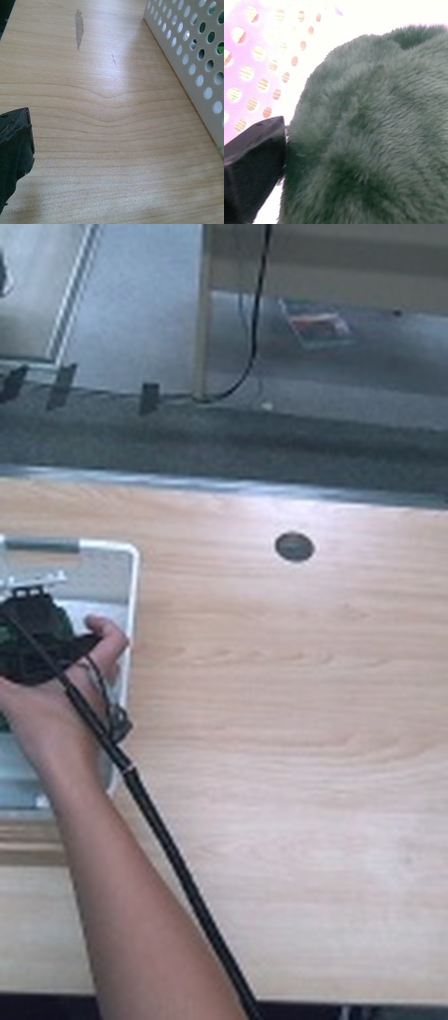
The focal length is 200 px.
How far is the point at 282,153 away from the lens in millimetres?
85

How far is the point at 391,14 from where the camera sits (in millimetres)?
178

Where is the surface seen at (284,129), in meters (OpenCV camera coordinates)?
(-0.021, 0.007, 0.087)

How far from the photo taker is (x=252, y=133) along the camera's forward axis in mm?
77

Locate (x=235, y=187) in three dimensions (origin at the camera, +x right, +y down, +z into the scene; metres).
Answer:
(-0.028, 0.022, 0.063)

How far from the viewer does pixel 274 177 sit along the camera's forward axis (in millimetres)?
81

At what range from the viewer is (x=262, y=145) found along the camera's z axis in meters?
0.07

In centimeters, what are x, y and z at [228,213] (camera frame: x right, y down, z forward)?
(-3.1, 3.0, 6.5)

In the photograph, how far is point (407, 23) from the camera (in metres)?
0.17

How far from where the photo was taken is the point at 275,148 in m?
0.08

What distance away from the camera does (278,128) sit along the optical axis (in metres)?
0.08

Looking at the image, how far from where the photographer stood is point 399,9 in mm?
176
